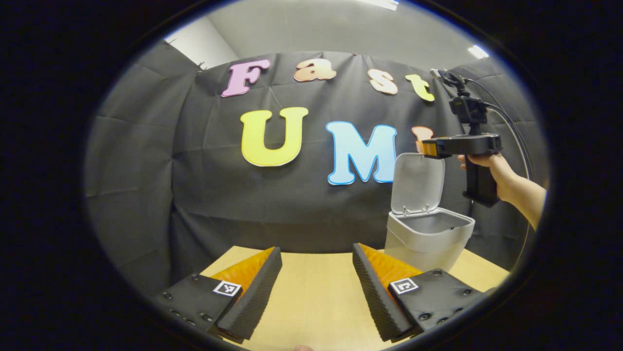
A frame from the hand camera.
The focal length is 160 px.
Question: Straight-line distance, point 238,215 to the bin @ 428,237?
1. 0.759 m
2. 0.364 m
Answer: 1. 0.759 m

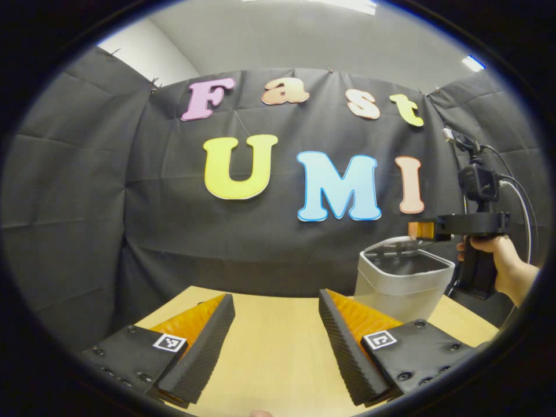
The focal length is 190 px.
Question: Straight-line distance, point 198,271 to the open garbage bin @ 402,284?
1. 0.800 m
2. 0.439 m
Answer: 1. 0.800 m

